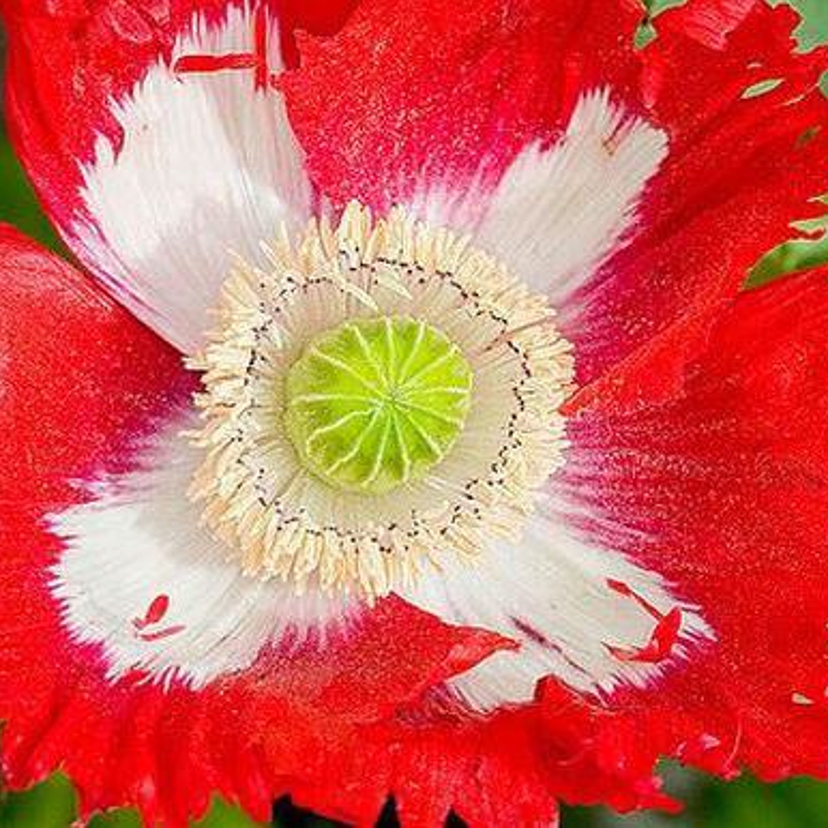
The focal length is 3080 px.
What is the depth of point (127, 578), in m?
0.271
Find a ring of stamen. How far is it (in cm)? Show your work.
Pixel: (393, 496)
Endpoints: (234, 552), (509, 273)
Span in the image = √((509 - 234)² + (552 - 273)²) = 392 px
Real span ≈ 3.5 cm
Depth = focal length · real span / span in the image = 3080 · 3.5 / 392 = 27.5 cm
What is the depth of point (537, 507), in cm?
27.9
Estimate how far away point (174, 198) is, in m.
0.275
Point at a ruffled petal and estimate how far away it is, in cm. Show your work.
Pixel: (771, 513)
Endpoints: (745, 766), (801, 273)
Span in the image = √((801 - 745)² + (766 - 273)²) = 496 px
Real span ≈ 4.3 cm
Depth = focal length · real span / span in the image = 3080 · 4.3 / 496 = 26.7 cm
